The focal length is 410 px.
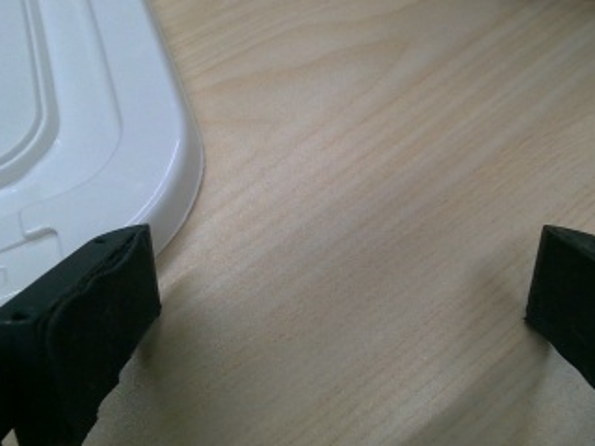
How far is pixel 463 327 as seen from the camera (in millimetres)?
97

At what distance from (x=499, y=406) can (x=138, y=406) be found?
0.266ft

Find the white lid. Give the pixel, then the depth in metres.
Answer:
(26, 140), 0.112 metres

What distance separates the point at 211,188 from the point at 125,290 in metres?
0.05

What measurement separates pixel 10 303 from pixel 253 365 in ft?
0.17

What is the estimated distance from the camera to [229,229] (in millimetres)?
110

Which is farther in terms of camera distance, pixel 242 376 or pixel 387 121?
pixel 387 121

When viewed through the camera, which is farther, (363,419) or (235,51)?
(235,51)

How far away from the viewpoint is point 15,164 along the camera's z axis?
0.359 ft

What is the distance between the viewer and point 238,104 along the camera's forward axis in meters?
0.13

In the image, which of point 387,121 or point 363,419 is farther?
point 387,121

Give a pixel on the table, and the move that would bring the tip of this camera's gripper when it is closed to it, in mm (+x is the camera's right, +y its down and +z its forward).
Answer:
(398, 140), offset (18, -33, 9)

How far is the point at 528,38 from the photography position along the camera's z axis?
0.14 m

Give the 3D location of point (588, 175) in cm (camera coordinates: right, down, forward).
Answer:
(8.6, -1.4, 11.5)

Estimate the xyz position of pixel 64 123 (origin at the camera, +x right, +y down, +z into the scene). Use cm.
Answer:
(-6.8, -2.9, 11.8)

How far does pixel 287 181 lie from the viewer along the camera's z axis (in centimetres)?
11.6

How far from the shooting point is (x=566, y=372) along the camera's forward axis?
0.302 feet

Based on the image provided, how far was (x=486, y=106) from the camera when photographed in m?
0.13

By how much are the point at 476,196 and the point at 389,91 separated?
4.4 centimetres
